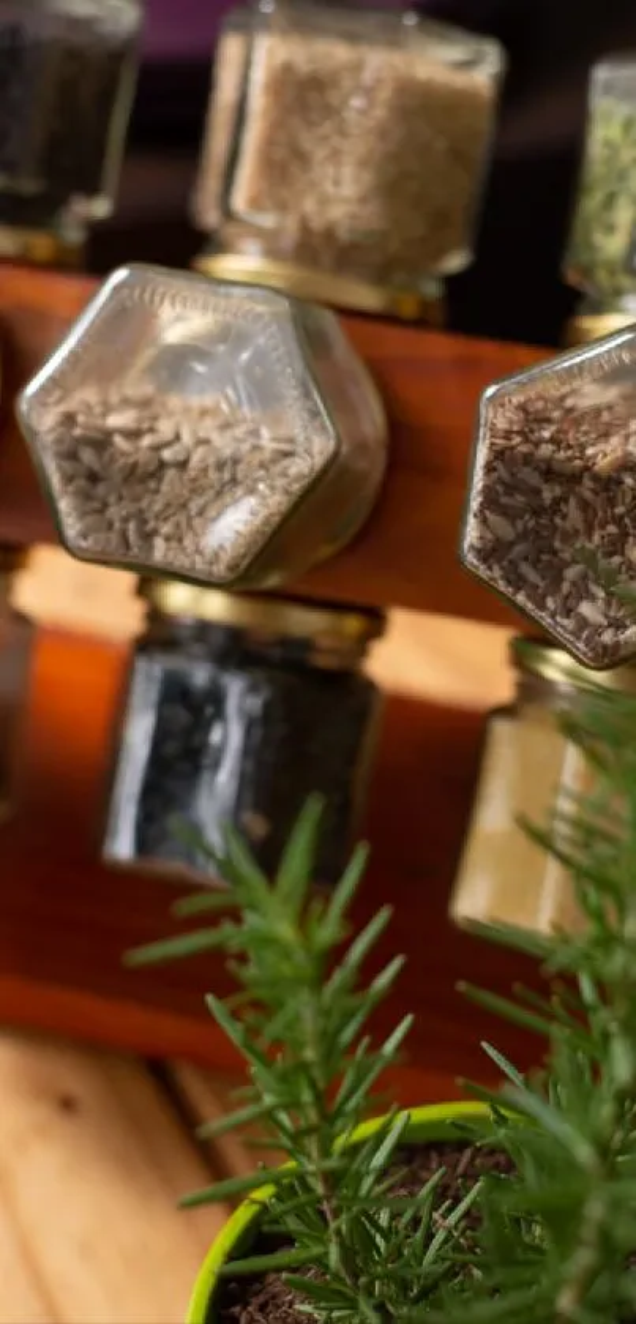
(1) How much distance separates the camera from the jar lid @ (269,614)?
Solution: ~40.6 centimeters.
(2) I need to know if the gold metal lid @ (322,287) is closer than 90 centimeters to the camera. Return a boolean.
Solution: True
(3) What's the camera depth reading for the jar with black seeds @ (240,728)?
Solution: ~40.6 centimeters.
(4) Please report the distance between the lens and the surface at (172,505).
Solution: ~35.9 centimeters.
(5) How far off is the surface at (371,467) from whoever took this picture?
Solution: ~37.2 centimeters.
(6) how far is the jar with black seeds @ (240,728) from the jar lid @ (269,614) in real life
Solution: ~2.0 centimeters.
